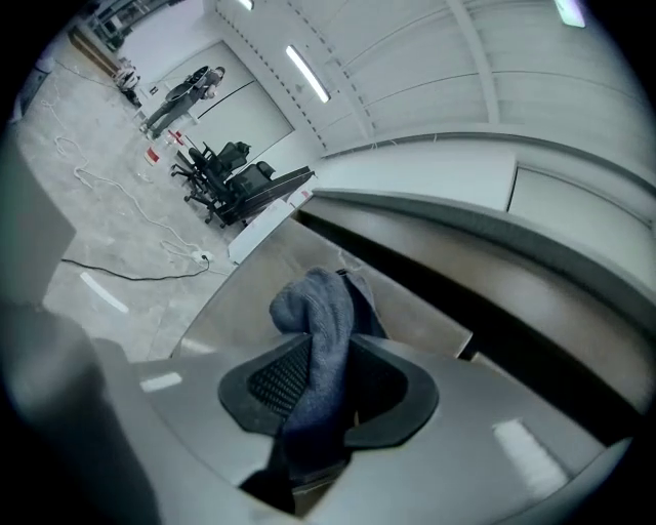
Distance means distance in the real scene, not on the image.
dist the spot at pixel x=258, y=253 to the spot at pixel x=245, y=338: 17.9 centimetres
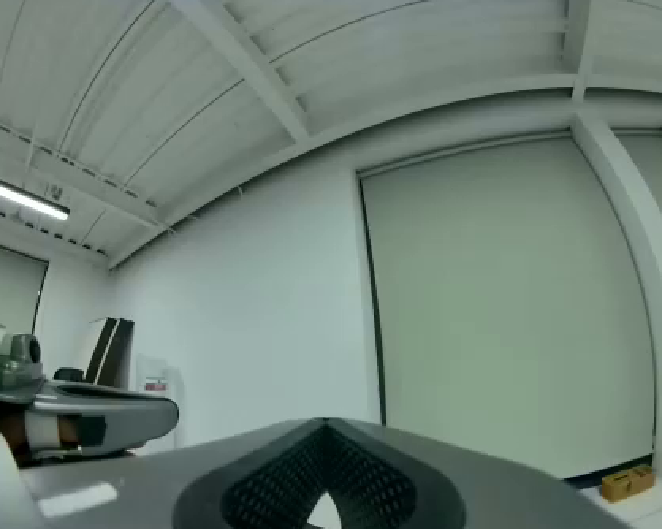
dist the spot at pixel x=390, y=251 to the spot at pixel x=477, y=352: 71.6 centimetres
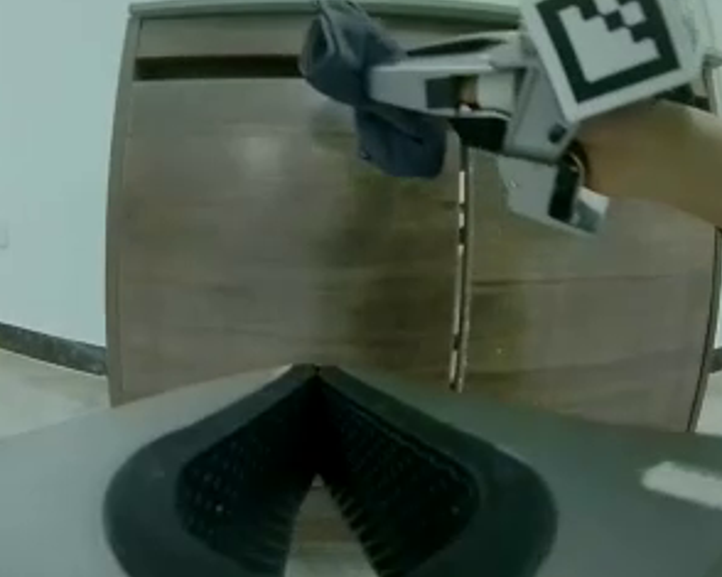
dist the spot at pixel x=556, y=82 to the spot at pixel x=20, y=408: 108.8 centimetres
